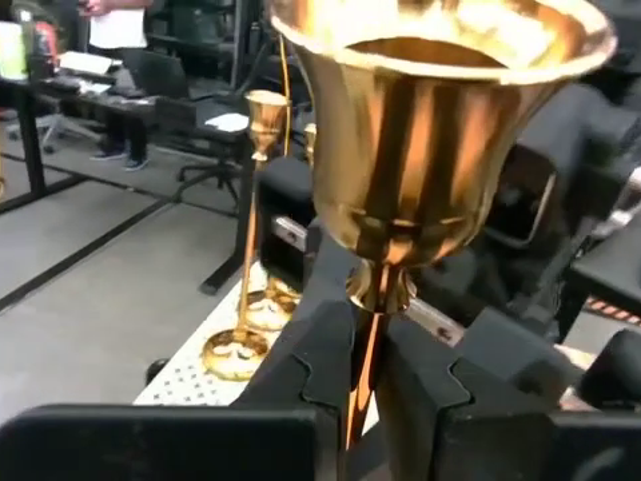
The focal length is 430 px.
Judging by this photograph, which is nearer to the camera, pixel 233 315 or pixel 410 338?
pixel 410 338

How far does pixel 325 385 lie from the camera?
6.3 cm

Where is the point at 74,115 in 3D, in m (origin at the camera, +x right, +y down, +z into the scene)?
(-2.038, -1.032, 3.544)

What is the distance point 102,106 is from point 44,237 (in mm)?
874

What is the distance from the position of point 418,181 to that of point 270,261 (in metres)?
0.162

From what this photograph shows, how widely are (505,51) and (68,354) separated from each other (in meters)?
1.842

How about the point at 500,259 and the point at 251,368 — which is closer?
the point at 500,259

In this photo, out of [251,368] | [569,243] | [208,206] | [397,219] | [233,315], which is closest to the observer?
[397,219]

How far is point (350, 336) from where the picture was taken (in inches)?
3.31

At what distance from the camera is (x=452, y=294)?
160mm

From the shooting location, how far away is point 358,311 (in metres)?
0.088

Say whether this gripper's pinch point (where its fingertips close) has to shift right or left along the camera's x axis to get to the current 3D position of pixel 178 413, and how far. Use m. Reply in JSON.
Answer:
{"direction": "left", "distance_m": 0.021}

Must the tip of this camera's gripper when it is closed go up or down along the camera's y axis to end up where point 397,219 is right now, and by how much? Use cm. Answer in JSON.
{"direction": "up", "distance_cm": 2.4}

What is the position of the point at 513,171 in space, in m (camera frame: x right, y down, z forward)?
(0.061, -0.022, 0.136)

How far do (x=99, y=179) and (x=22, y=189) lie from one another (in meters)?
0.468

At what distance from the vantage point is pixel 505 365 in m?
0.129

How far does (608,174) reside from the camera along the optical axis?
0.131 meters

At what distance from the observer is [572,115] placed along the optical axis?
0.130 metres

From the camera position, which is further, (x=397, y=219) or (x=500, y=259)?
(x=500, y=259)

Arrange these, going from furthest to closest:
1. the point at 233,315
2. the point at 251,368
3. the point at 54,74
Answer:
the point at 54,74, the point at 233,315, the point at 251,368

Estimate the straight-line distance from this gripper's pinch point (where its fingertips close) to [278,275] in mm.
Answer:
118

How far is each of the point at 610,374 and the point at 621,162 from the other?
2.55 inches

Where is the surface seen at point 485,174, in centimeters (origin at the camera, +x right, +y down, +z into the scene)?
(2.6, -1.0, 6.8)

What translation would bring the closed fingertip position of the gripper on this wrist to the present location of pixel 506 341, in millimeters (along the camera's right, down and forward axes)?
(47, 10, 21)

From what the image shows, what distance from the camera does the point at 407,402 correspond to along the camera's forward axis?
0.071 m

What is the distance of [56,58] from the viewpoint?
2.180m

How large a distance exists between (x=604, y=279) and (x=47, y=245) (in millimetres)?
2347
